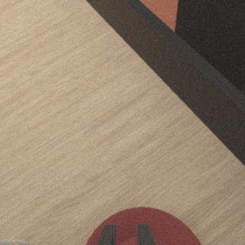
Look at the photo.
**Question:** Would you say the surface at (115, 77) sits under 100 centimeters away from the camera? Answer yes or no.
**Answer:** yes

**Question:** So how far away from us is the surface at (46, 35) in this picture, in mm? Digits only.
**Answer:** 633

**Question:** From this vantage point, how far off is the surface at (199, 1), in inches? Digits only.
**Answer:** 42.3

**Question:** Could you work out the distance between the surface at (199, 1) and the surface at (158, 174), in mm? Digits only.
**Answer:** 883

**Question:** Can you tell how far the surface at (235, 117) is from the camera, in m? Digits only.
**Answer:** 0.394

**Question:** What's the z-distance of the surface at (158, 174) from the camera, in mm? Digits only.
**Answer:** 467

